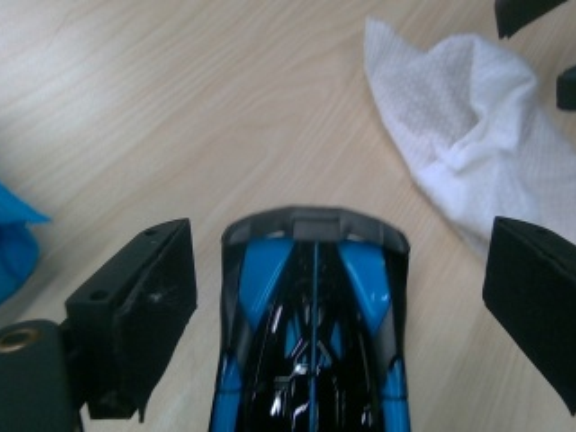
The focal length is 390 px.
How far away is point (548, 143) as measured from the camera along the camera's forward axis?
0.207 m

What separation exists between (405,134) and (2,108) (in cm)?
22.0

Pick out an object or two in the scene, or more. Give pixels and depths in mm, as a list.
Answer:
- white wipe (477, 153): 178 mm

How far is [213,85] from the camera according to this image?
0.753ft

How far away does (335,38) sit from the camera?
0.830 feet

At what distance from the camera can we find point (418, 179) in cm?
19.1

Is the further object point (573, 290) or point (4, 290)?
point (4, 290)

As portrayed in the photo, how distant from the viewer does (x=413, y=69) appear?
0.210 m

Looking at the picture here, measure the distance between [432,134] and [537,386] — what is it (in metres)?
0.125

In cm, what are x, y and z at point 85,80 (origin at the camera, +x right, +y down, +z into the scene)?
(-11.8, -7.9, 23.1)

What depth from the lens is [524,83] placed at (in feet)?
0.589

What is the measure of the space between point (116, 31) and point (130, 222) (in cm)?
14.8

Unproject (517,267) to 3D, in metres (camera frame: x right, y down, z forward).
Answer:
(0.046, 0.010, 0.075)

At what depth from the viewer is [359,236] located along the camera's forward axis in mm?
144

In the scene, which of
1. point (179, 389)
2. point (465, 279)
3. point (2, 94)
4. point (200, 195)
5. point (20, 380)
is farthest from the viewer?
point (2, 94)

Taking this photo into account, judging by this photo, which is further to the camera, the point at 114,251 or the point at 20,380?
the point at 114,251

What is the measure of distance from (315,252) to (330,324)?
0.088 feet

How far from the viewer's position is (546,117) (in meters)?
0.217
